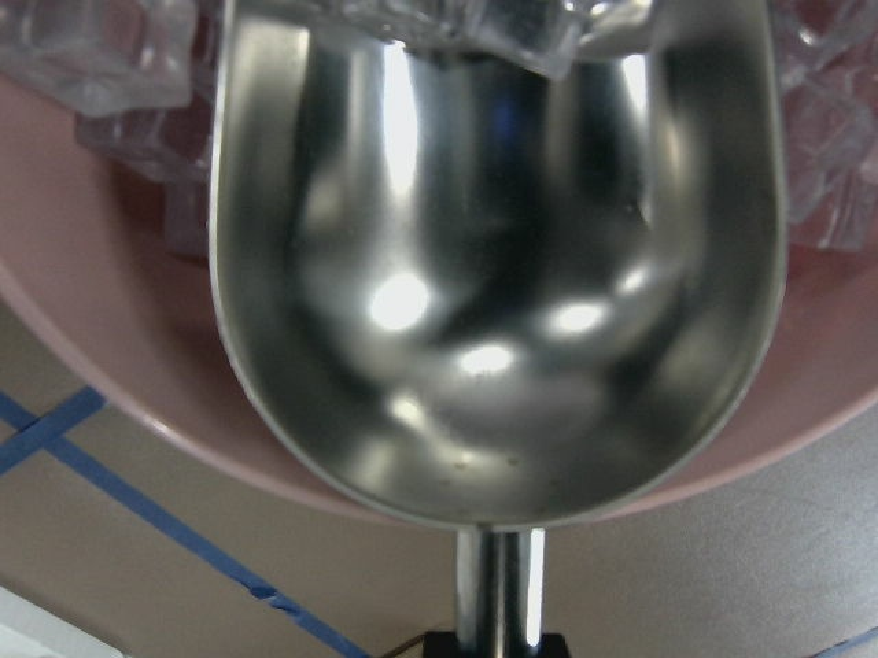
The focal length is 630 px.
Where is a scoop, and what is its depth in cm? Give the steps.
Location: (498, 280)
Opposite edges: (221, 329), (771, 329)
Apparent size = 771 - 221 = 550 px
Physical size ≈ 9.1 cm
Depth = focal length × physical size / apparent size = 630 × 9.1 / 550 = 10.4 cm
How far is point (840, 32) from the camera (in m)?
0.126
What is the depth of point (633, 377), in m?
0.107
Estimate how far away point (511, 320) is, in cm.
10.7
